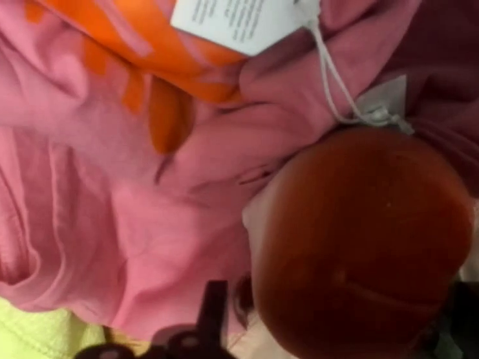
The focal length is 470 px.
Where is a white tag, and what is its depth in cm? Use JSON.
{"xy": [244, 24], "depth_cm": 13.4}
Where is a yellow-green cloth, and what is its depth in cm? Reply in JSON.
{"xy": [8, 348], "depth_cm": 22.7}
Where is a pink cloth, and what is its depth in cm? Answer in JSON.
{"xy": [97, 220], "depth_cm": 19.1}
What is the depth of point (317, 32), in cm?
13.5
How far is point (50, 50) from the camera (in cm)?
13.3
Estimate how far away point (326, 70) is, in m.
0.142
